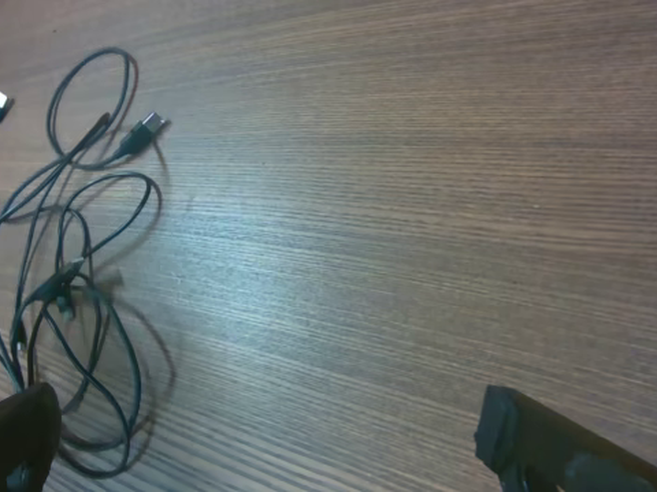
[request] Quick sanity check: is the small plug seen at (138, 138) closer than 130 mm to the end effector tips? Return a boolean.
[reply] false
